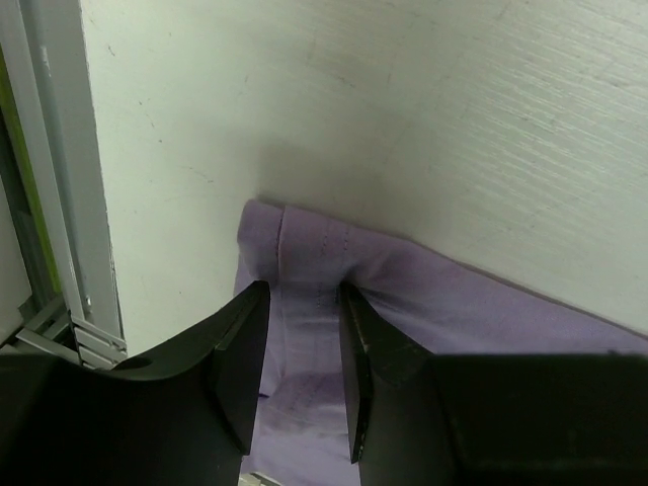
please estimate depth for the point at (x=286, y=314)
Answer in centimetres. Around 16.0 cm.
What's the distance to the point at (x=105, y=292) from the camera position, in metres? Around 0.250 m.
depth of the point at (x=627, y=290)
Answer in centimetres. Around 11.2 cm.
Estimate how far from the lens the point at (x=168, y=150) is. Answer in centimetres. Around 13.6 cm.
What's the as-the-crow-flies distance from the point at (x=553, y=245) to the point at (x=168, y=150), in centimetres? Around 12.4 cm.
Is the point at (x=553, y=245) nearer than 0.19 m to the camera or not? Yes.
